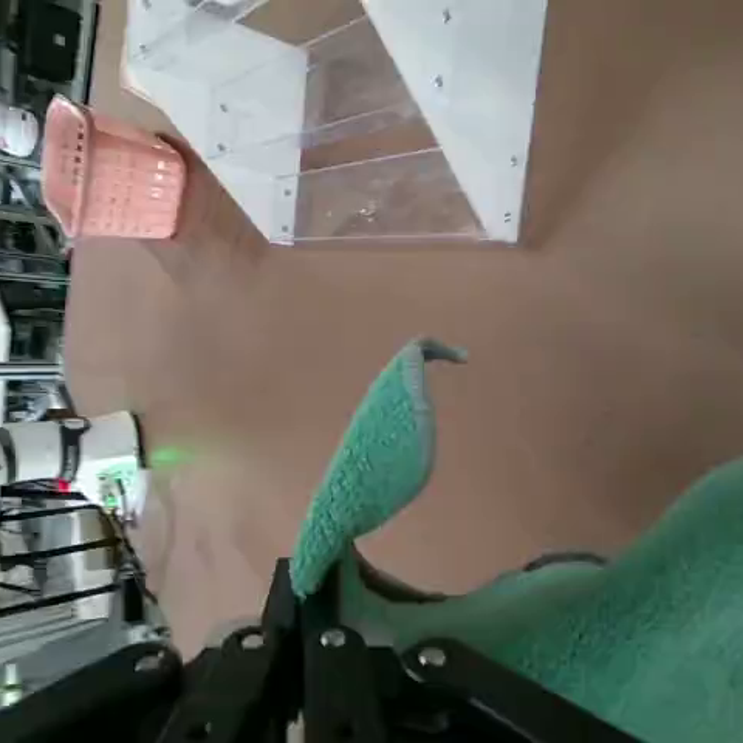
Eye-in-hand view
the basket at x=112, y=177, width -> 17.9 centimeters
What's the depth of the fleecy green cloth at x=703, y=638 in this frame? -> 14.7 centimeters
